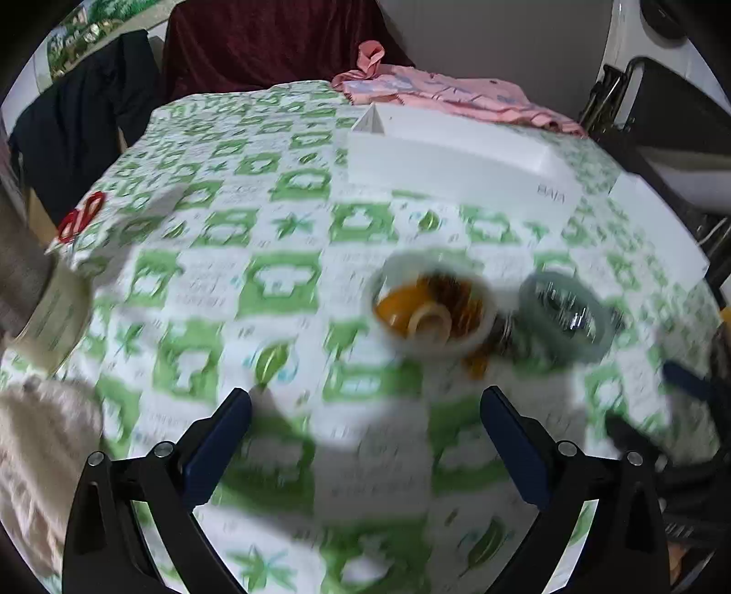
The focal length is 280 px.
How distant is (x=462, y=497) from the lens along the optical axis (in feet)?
0.307

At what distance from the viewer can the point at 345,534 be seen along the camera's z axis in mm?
84

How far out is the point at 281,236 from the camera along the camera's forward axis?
169 millimetres

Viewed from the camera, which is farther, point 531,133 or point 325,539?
point 531,133

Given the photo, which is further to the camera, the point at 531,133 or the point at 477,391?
the point at 531,133

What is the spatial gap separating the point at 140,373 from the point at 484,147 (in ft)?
1.070

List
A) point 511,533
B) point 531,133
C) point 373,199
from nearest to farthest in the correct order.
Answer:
1. point 511,533
2. point 373,199
3. point 531,133

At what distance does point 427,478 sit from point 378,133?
0.942ft

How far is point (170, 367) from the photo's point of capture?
0.387 feet

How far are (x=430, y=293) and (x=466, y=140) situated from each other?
19.6cm

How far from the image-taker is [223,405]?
9.3 centimetres

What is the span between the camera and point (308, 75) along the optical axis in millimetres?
400

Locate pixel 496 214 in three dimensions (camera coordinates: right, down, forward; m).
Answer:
(0.102, -0.077, 0.197)

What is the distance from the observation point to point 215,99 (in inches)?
14.42

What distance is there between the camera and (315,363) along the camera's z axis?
0.415ft

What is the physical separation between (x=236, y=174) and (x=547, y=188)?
260mm

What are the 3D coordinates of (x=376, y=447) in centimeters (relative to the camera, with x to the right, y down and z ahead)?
(0.4, 5.6, 10.7)
